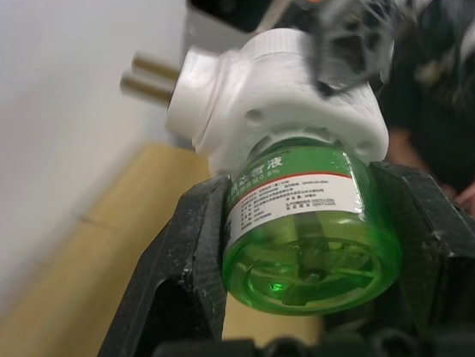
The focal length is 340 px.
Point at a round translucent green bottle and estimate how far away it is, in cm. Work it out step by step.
Position in the image: (313, 249)
Endpoints: (225, 226), (390, 226)
Size in pixels = 390 − 225 = 165 px
True size ≈ 3.8 cm
Depth = focal length × true size ÷ size in pixels = 340 × 3.8 ÷ 165 = 7.8 cm
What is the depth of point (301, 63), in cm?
10.3
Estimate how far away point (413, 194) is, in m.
0.073
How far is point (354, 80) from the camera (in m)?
0.101
